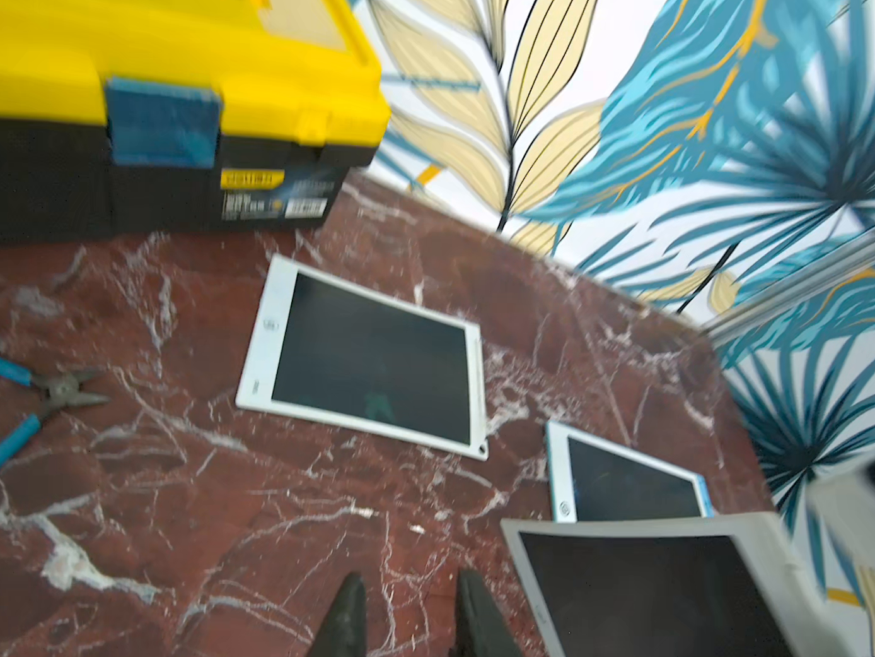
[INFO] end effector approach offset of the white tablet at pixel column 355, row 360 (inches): 12.1
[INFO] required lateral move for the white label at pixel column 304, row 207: left
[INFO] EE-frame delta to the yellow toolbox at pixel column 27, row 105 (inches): left by 8.4; up by 3.7; forward by 8.1
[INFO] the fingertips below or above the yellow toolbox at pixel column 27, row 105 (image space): below
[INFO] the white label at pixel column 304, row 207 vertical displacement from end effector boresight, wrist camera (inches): up by 0.4
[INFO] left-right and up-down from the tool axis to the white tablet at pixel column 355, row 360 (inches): left by 2.1; down by 4.5
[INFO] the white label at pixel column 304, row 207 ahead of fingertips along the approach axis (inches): 15.0
